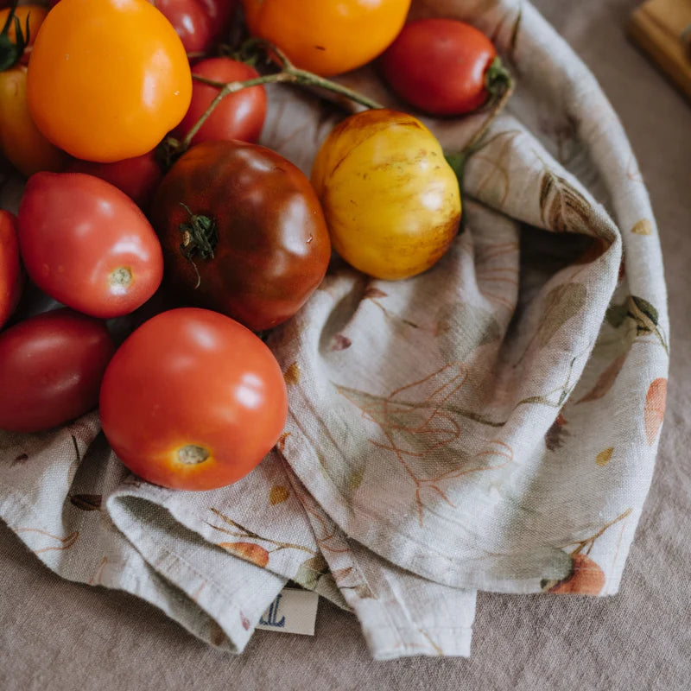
Roughly how long would you say the green calyx on tomato at (x=198, y=238) is in cm? A rough figure will do. Tell me briefly. Maybe 3 centimetres.
I'm curious how wide the yellow heirloom tomato at (x=386, y=193) is. I need it in cm. A rough figure will do. Tell me briefly. About 5 centimetres across.
To grasp the red tomato at (x=192, y=400), what opening width is needed in cm? A rough figure will do. Tell me briefly. About 6 centimetres across.
Determine the physical width of the dark brown heirloom tomato at (x=241, y=232). I need it in cm. A rough figure will do. Tell me briefly. Somewhere near 7 centimetres.
